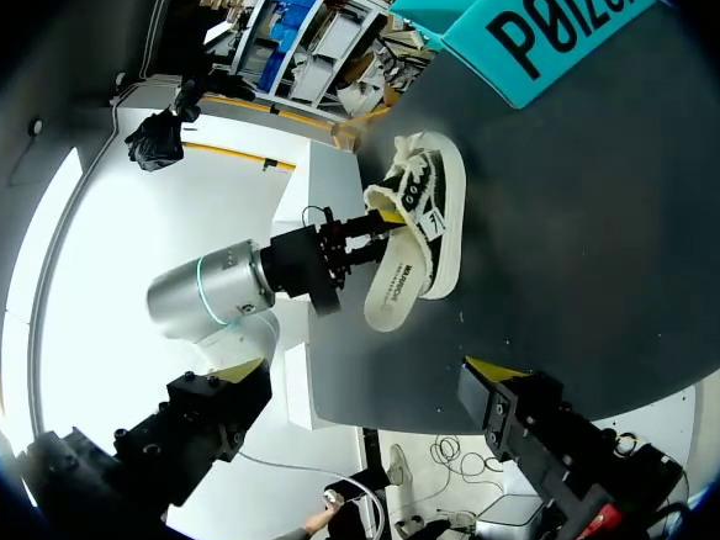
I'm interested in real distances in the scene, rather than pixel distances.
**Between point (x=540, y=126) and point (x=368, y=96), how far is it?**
2.314 meters.

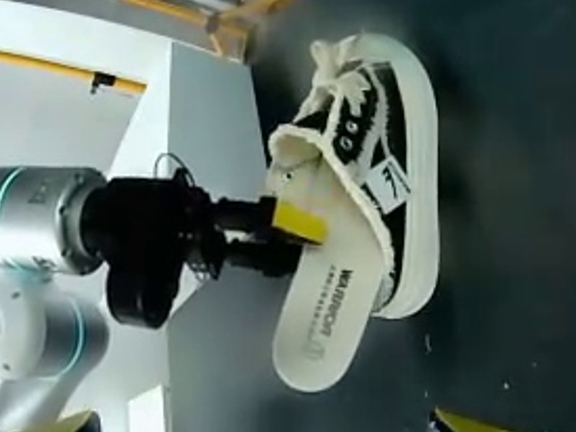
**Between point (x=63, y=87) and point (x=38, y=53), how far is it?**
0.225 meters.

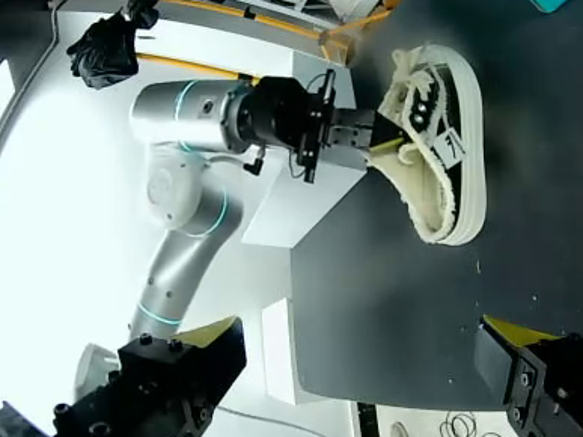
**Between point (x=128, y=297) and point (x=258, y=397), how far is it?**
0.835 meters.

